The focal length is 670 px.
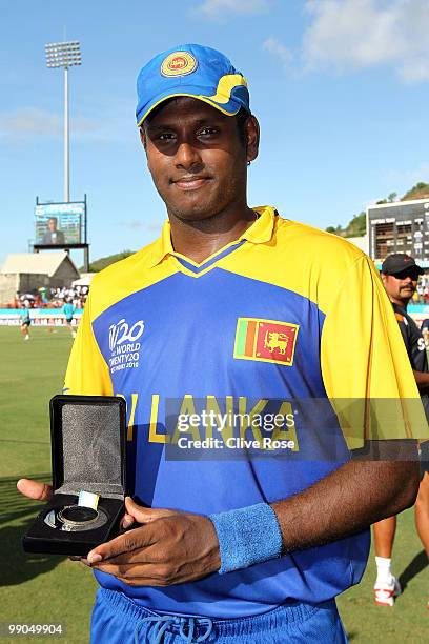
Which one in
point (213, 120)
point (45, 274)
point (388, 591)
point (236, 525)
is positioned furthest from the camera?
point (45, 274)

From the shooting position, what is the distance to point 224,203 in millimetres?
1816

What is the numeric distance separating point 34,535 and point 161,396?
0.48 m

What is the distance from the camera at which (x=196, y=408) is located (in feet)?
5.43

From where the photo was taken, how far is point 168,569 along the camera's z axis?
131 centimetres

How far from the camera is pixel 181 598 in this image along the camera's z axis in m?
1.62

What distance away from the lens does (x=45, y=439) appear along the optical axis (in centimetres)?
820

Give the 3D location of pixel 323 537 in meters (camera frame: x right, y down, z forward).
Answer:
(0.23, 0.45, 1.41)

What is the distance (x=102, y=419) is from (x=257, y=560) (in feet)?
1.53

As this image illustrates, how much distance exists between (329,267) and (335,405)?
1.06 ft

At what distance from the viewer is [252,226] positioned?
1.80 meters

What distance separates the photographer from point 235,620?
1591mm

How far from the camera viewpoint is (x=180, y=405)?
1.67 meters

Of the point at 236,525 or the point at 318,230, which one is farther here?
the point at 318,230

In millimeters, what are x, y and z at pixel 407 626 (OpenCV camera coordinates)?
(1073, 1692, 3742)

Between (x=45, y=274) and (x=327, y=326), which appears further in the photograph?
(x=45, y=274)

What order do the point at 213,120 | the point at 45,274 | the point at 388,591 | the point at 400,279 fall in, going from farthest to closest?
the point at 45,274
the point at 400,279
the point at 388,591
the point at 213,120

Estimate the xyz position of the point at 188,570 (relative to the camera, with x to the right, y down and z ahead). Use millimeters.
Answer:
(-51, 491, 1330)

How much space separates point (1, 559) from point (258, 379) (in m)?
3.59

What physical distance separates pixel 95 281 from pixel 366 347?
3.01ft

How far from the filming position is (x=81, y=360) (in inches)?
77.4

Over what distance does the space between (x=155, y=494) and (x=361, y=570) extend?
0.56 metres

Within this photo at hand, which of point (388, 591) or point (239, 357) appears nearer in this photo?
point (239, 357)
